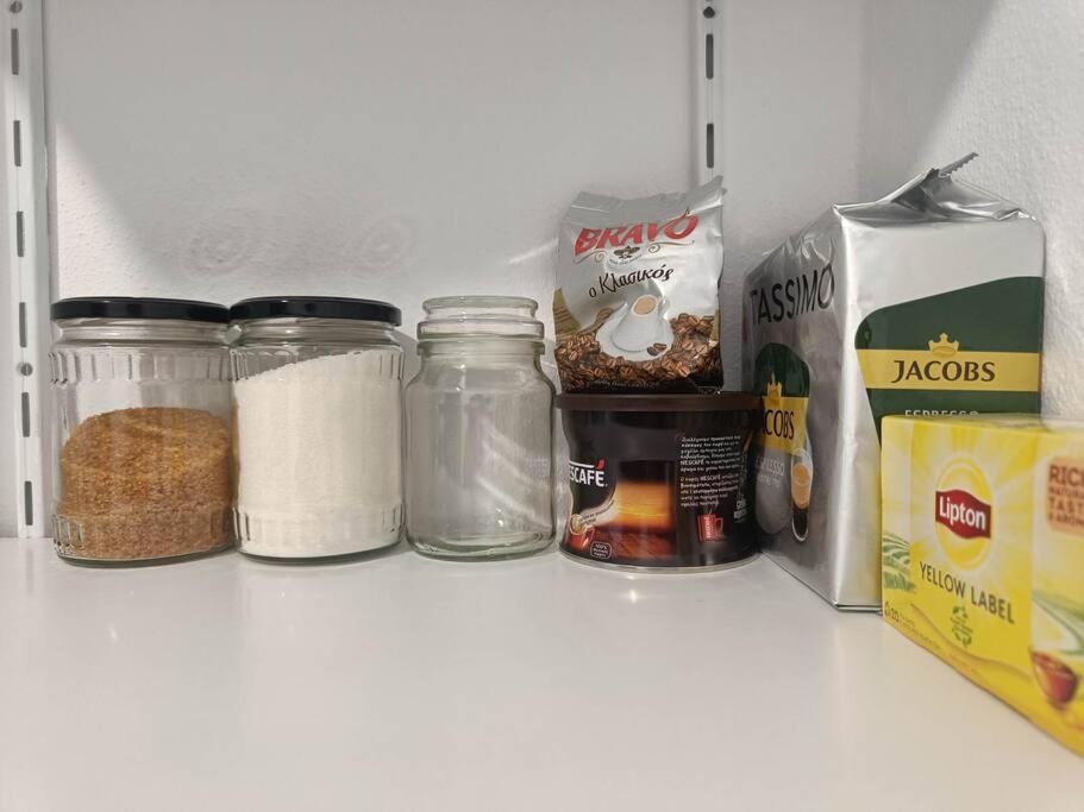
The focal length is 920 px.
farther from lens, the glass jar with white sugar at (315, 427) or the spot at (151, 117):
the spot at (151, 117)
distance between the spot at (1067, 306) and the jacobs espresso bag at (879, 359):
0.072 m
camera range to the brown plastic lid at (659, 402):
0.416 m
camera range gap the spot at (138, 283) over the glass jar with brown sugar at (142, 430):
0.067 m
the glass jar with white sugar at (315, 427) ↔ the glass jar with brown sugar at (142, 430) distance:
0.085 m
